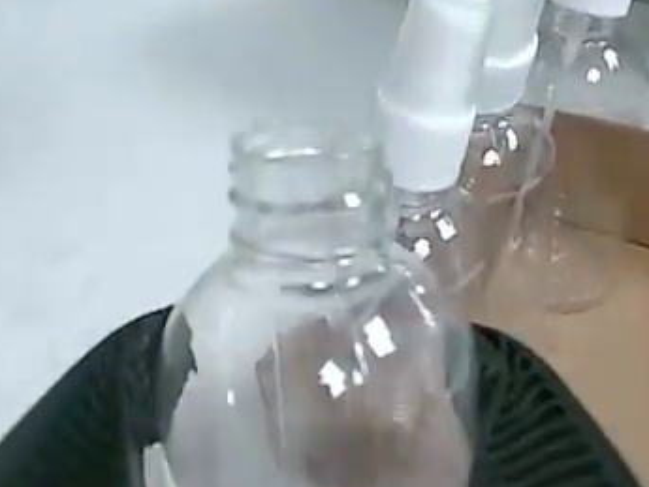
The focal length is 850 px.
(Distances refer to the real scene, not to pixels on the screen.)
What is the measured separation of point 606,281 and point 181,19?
30.4cm

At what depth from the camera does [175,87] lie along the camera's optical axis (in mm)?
442

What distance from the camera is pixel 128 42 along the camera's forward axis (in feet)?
1.593

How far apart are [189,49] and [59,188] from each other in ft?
0.430

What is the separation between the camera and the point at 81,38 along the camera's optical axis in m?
0.495

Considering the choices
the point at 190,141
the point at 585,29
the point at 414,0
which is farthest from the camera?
the point at 190,141

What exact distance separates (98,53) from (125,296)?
0.203 metres

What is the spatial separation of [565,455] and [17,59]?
17.66 inches

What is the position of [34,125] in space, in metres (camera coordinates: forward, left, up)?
(0.425, 0.145, 0.059)

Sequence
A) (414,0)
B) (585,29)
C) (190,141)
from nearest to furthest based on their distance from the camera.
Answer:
(414,0) < (585,29) < (190,141)

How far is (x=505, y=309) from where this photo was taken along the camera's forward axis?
1.005ft

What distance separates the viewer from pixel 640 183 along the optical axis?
0.313 metres

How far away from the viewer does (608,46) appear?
0.261 meters

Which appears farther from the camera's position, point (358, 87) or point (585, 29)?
point (358, 87)

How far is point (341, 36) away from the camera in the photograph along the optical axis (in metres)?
0.474

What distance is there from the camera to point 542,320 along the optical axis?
0.311 m

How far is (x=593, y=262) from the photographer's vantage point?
0.322 metres

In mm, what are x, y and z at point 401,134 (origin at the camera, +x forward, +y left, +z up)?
(176, -16, 23)

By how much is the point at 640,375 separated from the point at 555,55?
0.112m

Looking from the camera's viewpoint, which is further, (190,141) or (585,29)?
(190,141)

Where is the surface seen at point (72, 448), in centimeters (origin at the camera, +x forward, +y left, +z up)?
(10.1, 2.9, -2.4)

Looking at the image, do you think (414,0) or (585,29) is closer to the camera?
(414,0)

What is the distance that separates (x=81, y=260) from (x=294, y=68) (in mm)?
165
